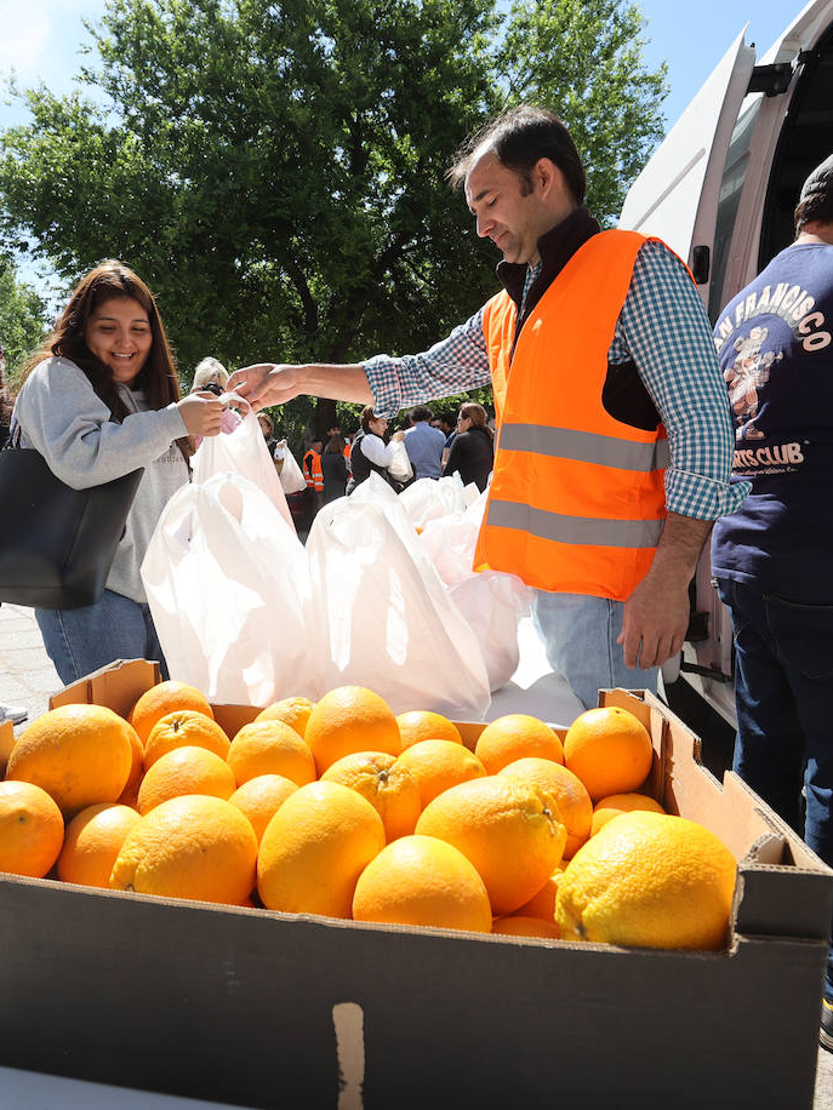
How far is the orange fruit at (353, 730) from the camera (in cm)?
126.8
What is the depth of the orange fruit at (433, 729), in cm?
132.8
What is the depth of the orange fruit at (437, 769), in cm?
116.3
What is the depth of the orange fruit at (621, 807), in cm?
113.5
